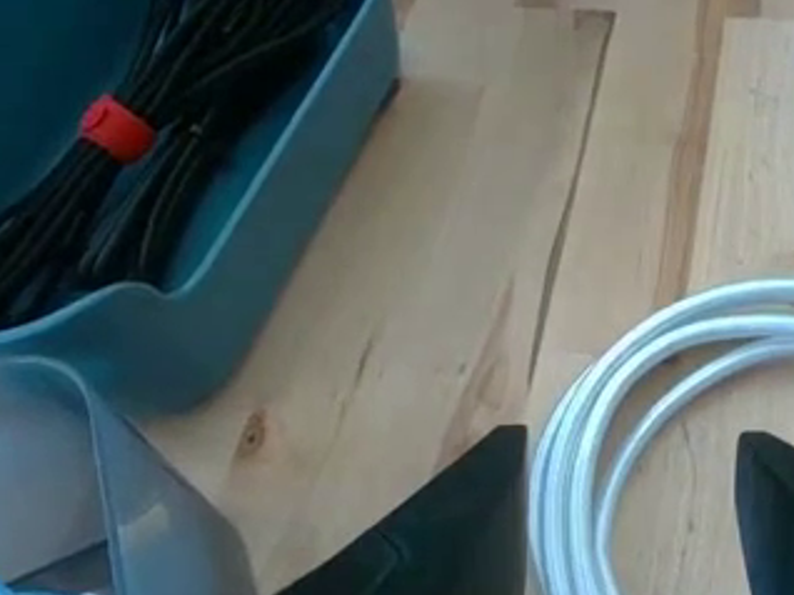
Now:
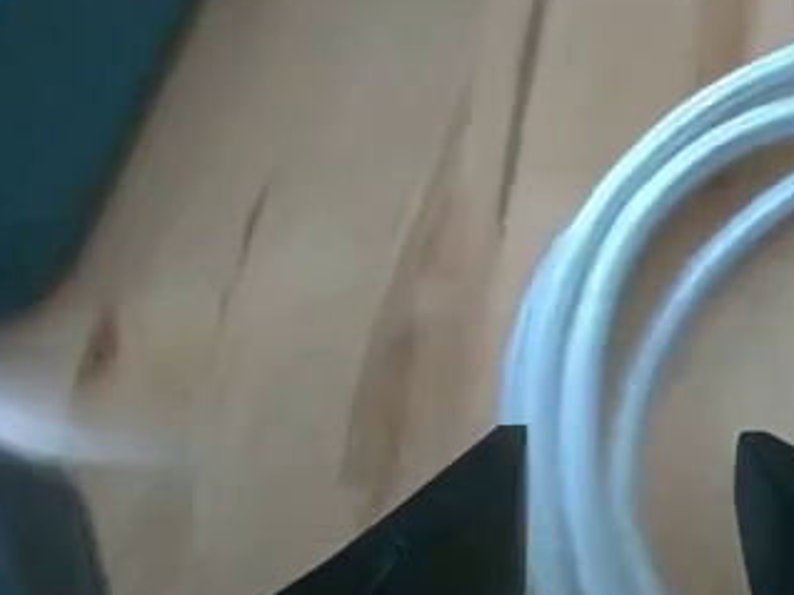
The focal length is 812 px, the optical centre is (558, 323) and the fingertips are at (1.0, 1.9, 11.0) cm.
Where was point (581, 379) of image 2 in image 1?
[584, 473]
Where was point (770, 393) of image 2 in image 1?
[692, 491]
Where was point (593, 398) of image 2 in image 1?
[589, 486]
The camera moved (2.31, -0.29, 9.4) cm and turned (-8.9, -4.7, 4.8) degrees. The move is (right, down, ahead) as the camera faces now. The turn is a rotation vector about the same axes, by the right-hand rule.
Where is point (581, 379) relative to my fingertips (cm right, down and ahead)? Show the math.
Match in image 1: (584, 473)
Lens distortion: small
With the camera's turn undone = (584, 473) rotated by (8.9, 4.7, -4.8) degrees = (657, 340)
Shift in x = 657 - 581 = 76 px
Pixels from centre = 657 - 558 = 99 px
Depth = (focal length * move right - pixels from centre * move ahead) / shift = (812 * 2.31 - 99 * 9.4) / 76 = (1875.72 - 930.6) / 76 = 945.12 / 76 = 12.4 cm
Right of the camera = (x - centre x) * depth / focal length = (581 - 558) * 12.4 / 812 = 0.4 cm
Down from the camera = (y - centre y) * depth / focal length = (379 - 323) * 12.4 / 812 = 0.9 cm
From the fingertips = (right, down, depth) - fingertips = (0.4, 0.9, 12.4) - (1.0, 1.9, 11.0) = (-0.6, -1.0, 1.4) cm
Would the fingertips close on that exact spot? no
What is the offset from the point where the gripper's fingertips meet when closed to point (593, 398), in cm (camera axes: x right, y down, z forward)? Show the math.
Match in image 1: (589, 486)
Lens distortion: small
With the camera's turn undone = (589, 486) rotated by (8.9, 4.7, -4.8) degrees = (663, 353)
Shift in x = 663 - 593 = 70 px
Pixels from centre = 663 - 558 = 105 px
Depth = (focal length * move right - pixels from centre * move ahead) / shift = (812 * 2.31 - 105 * 9.4) / 70 = (1875.72 - 987) / 70 = 888.72 / 70 = 12.7 cm
Right of the camera = (x - centre x) * depth / focal length = (593 - 558) * 12.7 / 812 = 0.5 cm
Down from the camera = (y - centre y) * depth / focal length = (398 - 323) * 12.7 / 812 = 1.2 cm
From the fingertips = (right, down, depth) - fingertips = (0.5, 1.2, 12.7) - (1.0, 1.9, 11.0) = (-0.5, -0.7, 1.7) cm
Would the fingertips close on that exact spot? no
